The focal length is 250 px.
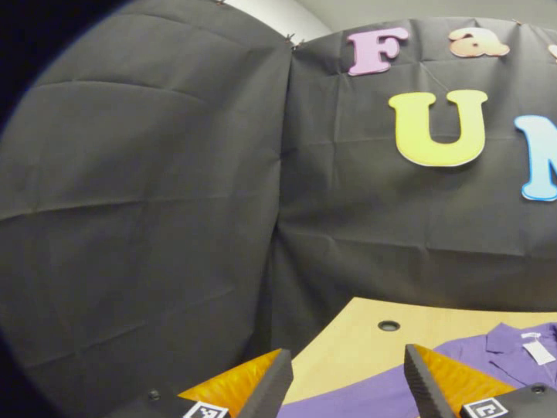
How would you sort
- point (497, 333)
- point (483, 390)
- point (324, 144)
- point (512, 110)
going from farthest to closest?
point (324, 144), point (512, 110), point (497, 333), point (483, 390)

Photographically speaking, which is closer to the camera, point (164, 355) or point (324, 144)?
point (164, 355)

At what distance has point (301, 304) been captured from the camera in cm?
100.9

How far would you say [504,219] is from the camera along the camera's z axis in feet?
1.630

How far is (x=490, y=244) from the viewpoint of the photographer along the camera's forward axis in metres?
0.518

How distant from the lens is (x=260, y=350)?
39.05 inches

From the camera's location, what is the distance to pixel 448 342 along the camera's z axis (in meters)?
0.344

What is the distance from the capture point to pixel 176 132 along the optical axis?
2.584 ft

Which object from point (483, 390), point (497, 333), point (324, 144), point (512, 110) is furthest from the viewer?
point (324, 144)

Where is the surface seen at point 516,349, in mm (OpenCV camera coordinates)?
(465, 323, 240)

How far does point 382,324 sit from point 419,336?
107mm

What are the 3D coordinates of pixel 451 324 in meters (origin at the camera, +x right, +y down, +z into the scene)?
(0.422, 0.329, 0.443)

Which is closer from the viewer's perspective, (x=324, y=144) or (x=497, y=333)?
(x=497, y=333)

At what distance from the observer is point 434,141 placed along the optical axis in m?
0.690

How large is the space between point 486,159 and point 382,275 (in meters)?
0.573

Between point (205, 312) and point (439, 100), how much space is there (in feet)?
4.015

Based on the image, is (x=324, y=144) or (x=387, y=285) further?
(x=324, y=144)

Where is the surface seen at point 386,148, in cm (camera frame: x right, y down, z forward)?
(37.3, -25.7, 80.5)

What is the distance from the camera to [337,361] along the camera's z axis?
15.01 inches

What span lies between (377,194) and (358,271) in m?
0.322

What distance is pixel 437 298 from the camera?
0.610 metres

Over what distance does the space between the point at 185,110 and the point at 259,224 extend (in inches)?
24.07

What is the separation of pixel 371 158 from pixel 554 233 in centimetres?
70.2
